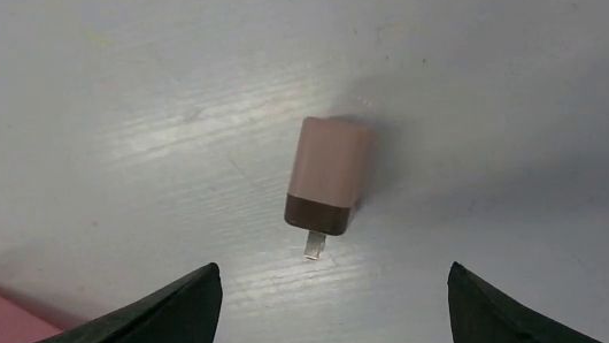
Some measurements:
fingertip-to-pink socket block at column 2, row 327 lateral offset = left 184 mm
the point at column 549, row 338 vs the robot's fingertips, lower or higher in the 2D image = lower
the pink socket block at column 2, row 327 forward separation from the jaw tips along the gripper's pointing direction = 29 mm
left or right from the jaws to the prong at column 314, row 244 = left
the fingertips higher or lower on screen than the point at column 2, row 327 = higher
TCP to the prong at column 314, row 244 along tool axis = 53 mm
